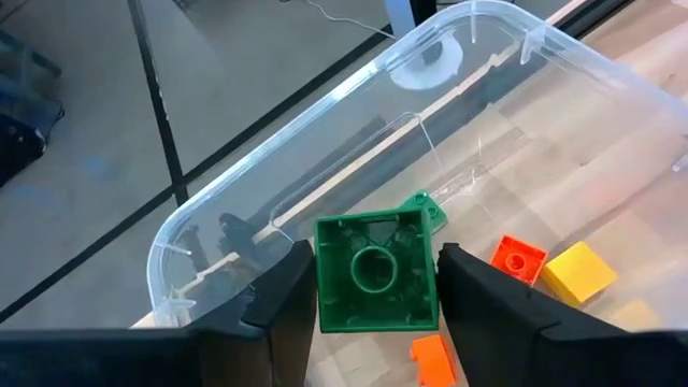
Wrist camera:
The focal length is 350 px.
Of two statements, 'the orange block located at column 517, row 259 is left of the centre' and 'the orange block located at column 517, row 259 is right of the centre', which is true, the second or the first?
The second
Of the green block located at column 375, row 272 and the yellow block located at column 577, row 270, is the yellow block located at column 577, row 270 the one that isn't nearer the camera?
Yes
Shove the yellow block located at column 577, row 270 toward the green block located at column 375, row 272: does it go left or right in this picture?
Left
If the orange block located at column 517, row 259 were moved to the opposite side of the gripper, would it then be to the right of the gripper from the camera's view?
No
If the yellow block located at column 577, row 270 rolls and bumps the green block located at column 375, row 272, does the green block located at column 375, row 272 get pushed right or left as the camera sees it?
Left
